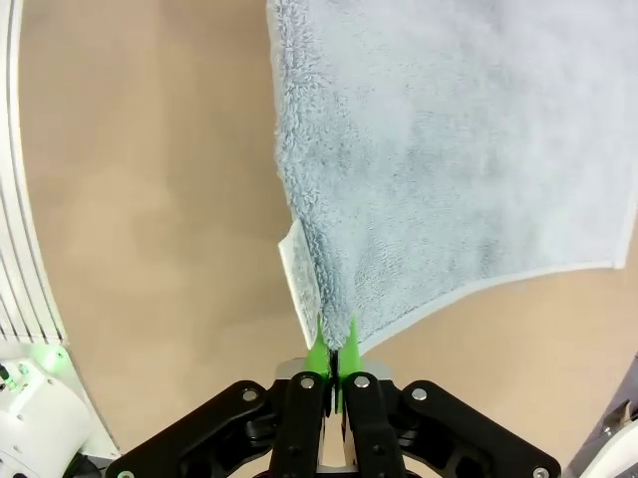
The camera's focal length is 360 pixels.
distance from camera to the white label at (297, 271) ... 135mm
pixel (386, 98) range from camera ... 169mm
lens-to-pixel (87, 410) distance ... 402mm
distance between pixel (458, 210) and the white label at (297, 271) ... 111mm
